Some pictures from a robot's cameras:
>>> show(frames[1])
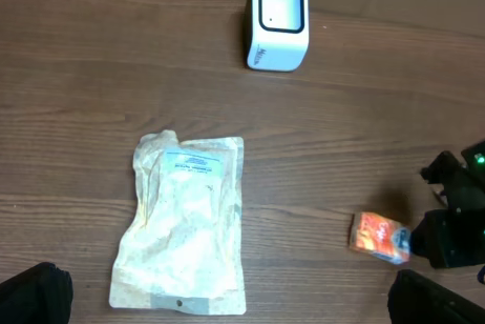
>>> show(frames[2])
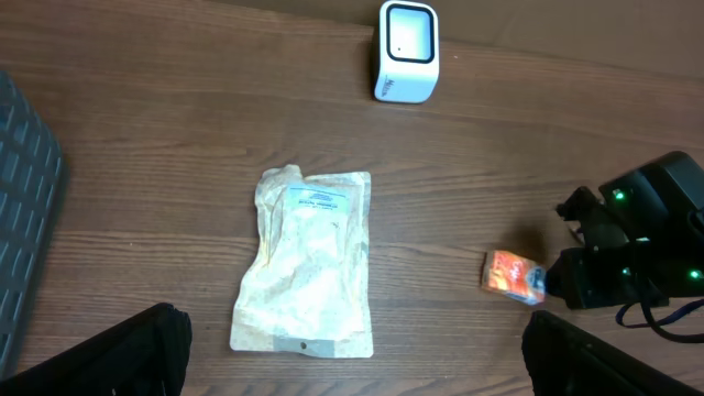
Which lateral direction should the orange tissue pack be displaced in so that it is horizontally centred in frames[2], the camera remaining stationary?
left
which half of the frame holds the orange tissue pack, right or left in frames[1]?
right
